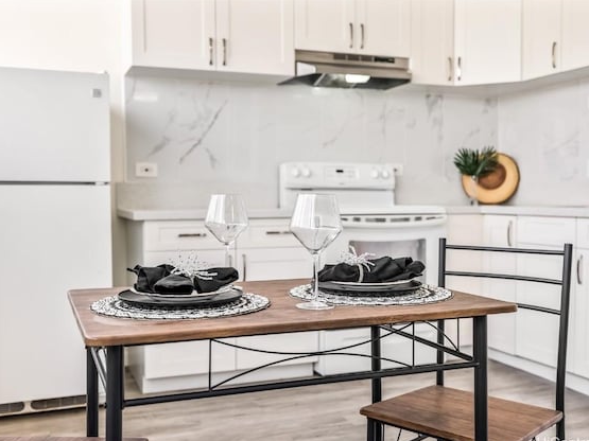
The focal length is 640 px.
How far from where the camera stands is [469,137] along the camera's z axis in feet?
14.0

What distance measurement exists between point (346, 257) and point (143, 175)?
2215mm

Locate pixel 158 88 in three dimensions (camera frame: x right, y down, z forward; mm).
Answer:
(-753, -732, 3527)

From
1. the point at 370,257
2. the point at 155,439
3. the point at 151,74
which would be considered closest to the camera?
the point at 370,257

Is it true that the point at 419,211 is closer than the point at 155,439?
No

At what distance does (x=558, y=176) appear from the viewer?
3.84 m

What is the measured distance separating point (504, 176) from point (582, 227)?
3.66ft

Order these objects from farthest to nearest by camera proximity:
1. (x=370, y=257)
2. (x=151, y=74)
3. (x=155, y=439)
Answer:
1. (x=151, y=74)
2. (x=155, y=439)
3. (x=370, y=257)

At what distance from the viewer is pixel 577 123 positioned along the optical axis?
12.2ft

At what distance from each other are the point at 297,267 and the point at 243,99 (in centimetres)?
109

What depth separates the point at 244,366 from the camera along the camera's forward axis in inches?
125

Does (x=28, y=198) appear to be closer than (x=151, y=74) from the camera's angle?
Yes

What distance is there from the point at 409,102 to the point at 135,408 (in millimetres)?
2484

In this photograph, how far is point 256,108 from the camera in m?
3.74

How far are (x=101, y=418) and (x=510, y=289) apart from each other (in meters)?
2.20

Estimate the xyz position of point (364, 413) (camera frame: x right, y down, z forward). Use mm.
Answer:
(185, 511, 1687)

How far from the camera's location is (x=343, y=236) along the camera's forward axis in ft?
10.9

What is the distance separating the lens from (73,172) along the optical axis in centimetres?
285

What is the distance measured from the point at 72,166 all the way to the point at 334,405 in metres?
1.61

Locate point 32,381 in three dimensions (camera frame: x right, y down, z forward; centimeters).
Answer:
(-116, 71, 281)

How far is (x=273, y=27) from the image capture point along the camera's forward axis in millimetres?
3390

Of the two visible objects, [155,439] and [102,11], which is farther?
[102,11]

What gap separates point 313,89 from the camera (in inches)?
152
